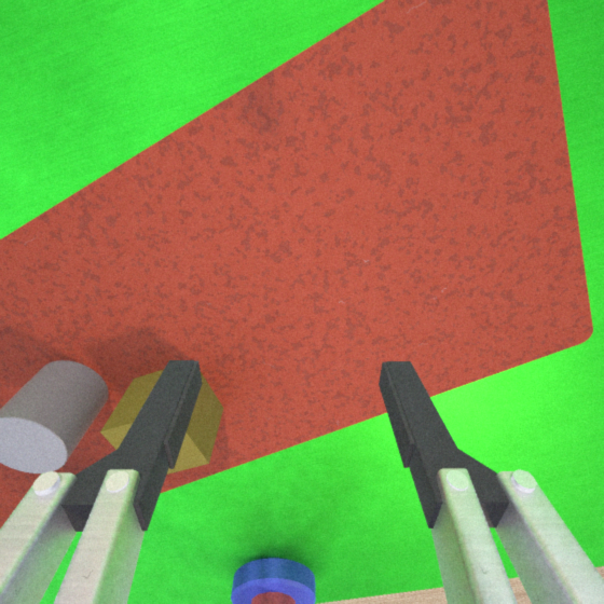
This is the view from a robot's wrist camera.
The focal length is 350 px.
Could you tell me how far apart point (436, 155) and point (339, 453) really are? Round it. 23 cm
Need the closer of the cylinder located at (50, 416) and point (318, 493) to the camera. the cylinder located at (50, 416)
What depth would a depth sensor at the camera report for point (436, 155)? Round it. 18 cm
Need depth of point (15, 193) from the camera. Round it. 19 cm
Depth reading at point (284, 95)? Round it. 17 cm
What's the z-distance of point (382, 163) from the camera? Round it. 18 cm
